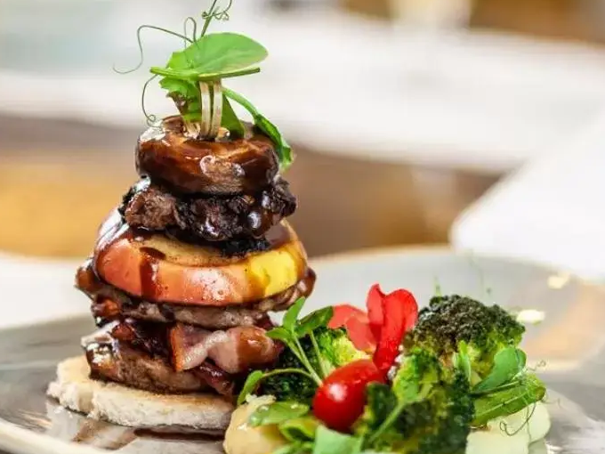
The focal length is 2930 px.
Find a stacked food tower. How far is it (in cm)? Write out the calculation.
Pixel: (189, 262)
Opposite edges: (146, 427), (248, 40)
Apparent size = sqrt((248 - 146)**2 + (427 - 40)**2) = 400 px
True size ~ 11.5 cm
Depth = focal length * true size / apparent size = 2930 * 11.5 / 400 = 84.2 cm
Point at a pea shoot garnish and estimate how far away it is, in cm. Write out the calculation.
Pixel: (208, 78)
Opposite edges: (181, 28), (281, 166)
Apparent size = sqrt((281 - 181)**2 + (166 - 28)**2) = 170 px
True size ~ 4.9 cm
Depth = focal length * true size / apparent size = 2930 * 4.9 / 170 = 84.5 cm
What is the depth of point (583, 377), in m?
0.90
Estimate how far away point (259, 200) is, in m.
0.85
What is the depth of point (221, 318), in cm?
84.2
